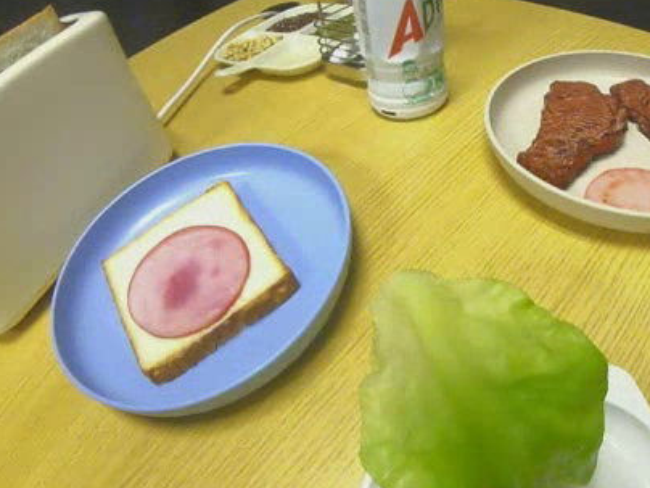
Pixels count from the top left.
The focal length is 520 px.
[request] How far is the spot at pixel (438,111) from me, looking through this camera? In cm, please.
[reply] 39.6 cm
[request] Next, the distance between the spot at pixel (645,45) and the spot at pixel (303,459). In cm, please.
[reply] 51.1 cm
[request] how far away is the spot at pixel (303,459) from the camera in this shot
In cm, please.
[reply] 22.1 cm
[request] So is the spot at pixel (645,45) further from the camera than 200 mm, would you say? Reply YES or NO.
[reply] YES
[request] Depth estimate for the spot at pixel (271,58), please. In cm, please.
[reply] 50.3 cm
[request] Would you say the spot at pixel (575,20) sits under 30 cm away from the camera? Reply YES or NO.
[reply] NO
